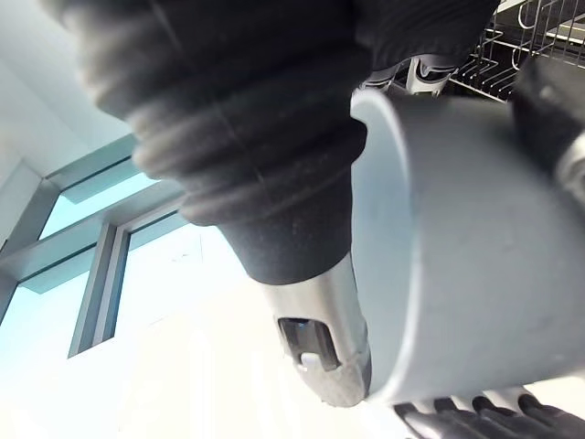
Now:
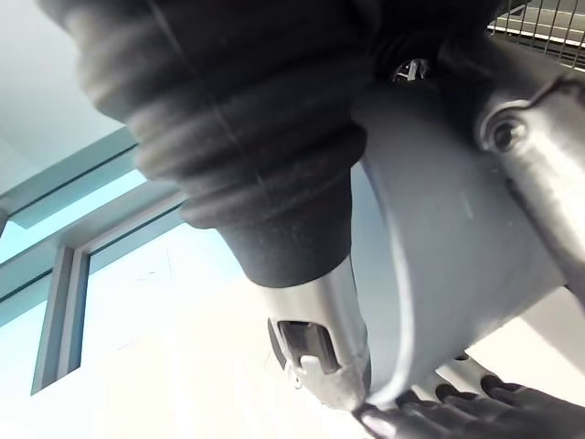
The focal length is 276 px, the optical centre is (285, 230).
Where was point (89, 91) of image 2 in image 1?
on the gripper
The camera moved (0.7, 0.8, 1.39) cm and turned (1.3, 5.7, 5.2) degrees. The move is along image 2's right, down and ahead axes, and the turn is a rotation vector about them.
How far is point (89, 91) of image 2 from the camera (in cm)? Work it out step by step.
In image 1: it moves with the camera, so can't triangulate
Depth ~ 4.9 cm
